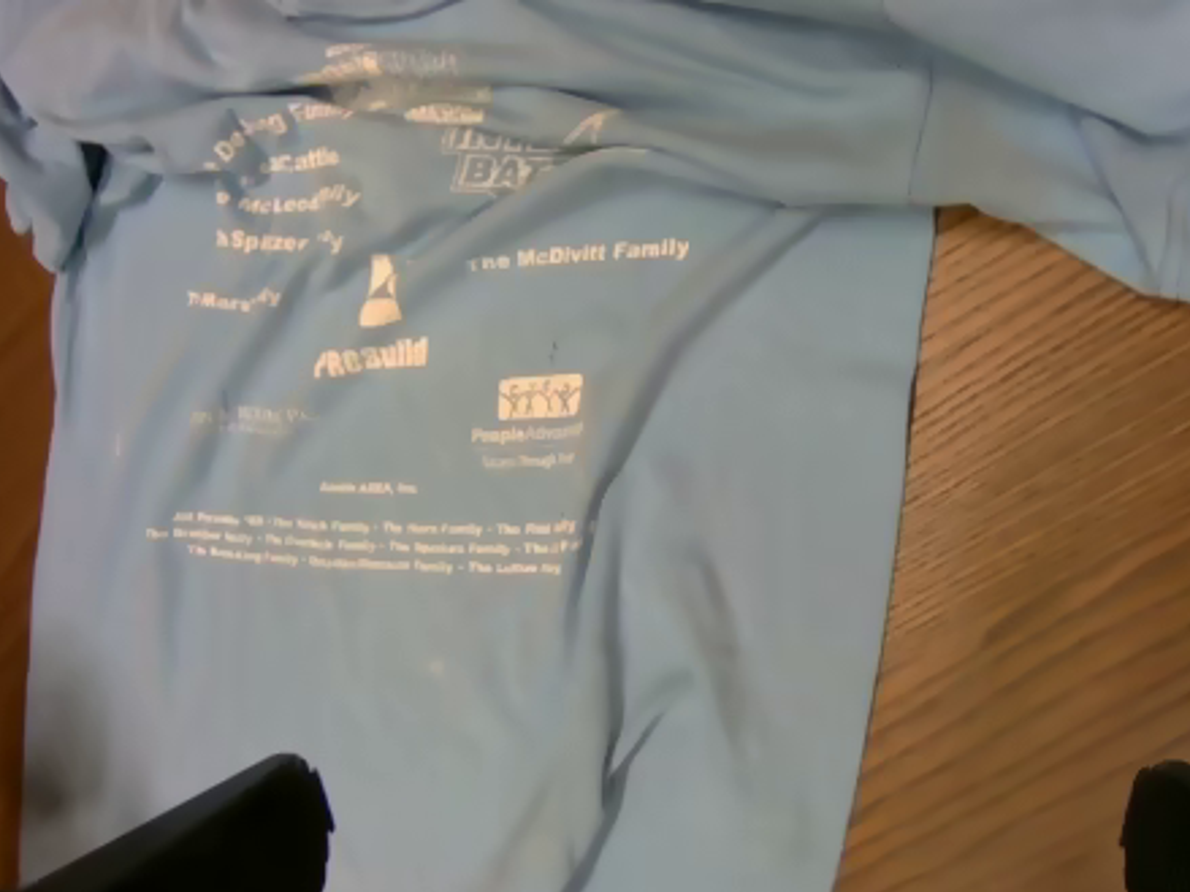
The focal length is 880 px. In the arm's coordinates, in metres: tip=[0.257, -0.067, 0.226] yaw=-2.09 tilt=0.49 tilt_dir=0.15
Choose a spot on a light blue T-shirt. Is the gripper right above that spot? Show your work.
Light blue T-shirt: pixel (481, 248)
Going straight down, the gripper lands at: (934, 550)
Error right in the picture ≈ -0.197 m
Error up in the picture ≈ 0.123 m
Picture right, in the arm's axes = (cos(yaw), sin(yaw)) = (cos(-2.09), sin(-2.09)) = (-0.496, -0.868)
Picture up, in the arm's axes = (-sin(yaw), cos(yaw)) = (0.868, -0.496)
Move = error right × picture right + error up × picture up = -0.197 × (-0.496, -0.868) + 0.123 × (0.868, -0.496) = (0.204, 0.110) m
Target = tip + move = (0.257, -0.067) + (0.204, 0.110) = (0.461, 0.043) m
Distance to move = √(0.204² + 0.110²) = 0.232 m
Lined up (within 0.02 m)? 0.232 ≥ 0.02, so no
